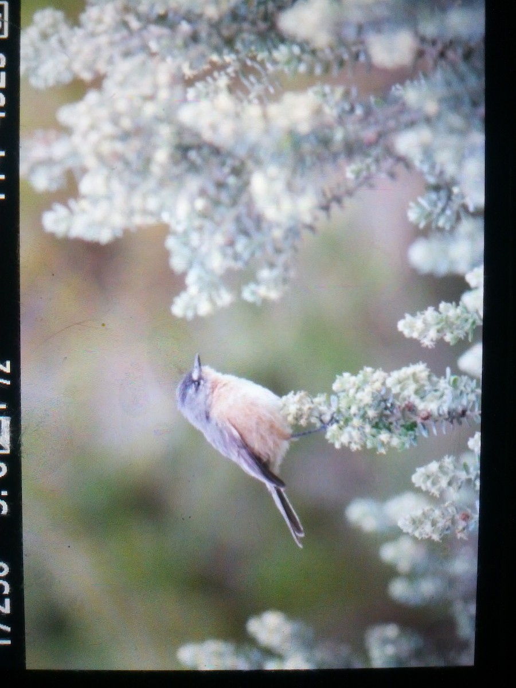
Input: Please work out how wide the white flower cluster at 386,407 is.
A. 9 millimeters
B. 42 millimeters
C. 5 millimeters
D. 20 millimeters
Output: B
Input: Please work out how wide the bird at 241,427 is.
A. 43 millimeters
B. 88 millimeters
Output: A
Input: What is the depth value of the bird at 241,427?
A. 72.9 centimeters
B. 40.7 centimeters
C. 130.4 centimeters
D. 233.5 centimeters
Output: B
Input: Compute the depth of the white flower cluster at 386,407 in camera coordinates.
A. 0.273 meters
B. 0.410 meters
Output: B
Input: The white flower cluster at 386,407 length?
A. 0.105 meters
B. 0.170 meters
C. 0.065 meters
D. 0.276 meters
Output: A
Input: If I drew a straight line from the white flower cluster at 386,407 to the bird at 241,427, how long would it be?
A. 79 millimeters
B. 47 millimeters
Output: A
